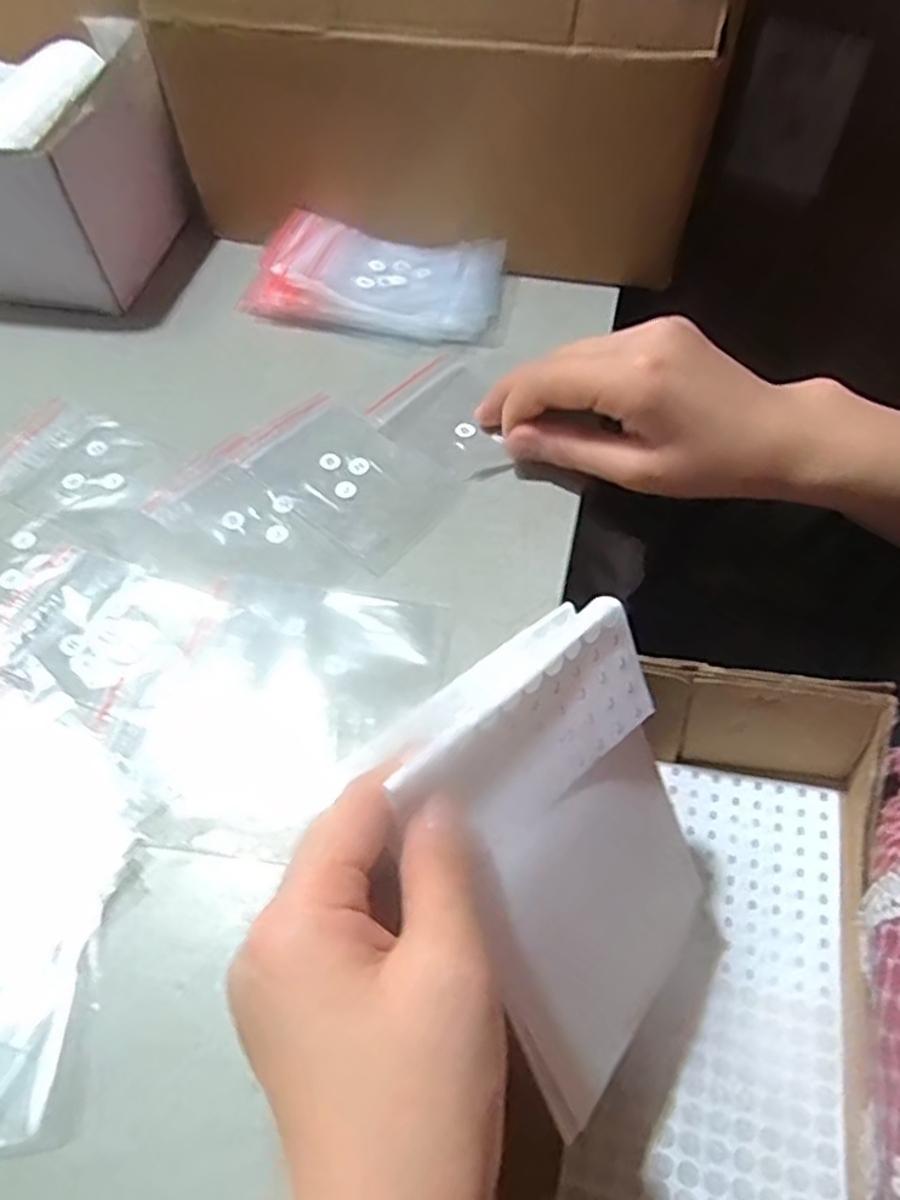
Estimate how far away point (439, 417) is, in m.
0.400
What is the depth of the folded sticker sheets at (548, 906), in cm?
29.6
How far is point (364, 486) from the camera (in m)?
0.381
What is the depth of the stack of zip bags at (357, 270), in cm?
45.0
